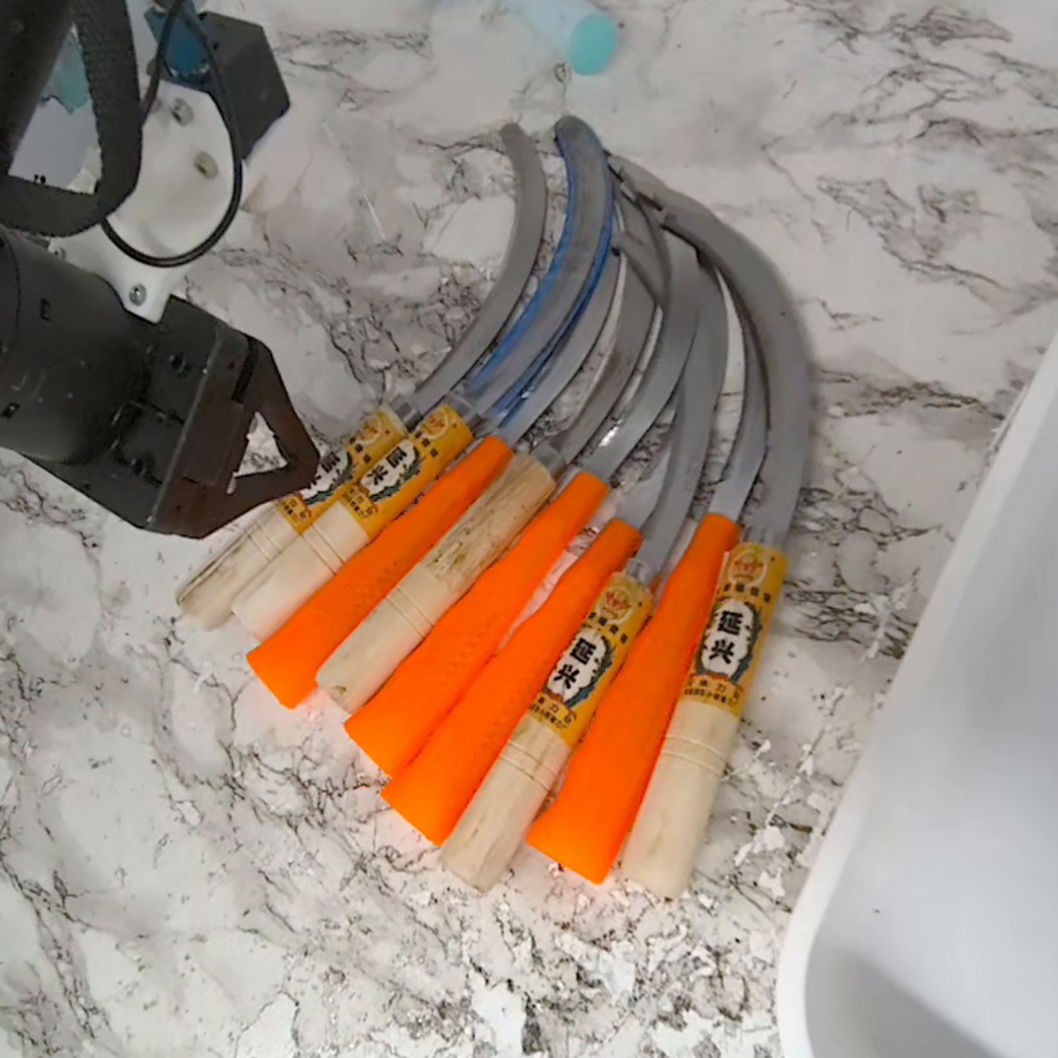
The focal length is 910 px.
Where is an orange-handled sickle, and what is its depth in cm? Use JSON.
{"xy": [450, 766], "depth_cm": 35.6}
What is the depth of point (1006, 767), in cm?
31.4
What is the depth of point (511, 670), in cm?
36.4
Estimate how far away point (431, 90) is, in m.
0.487
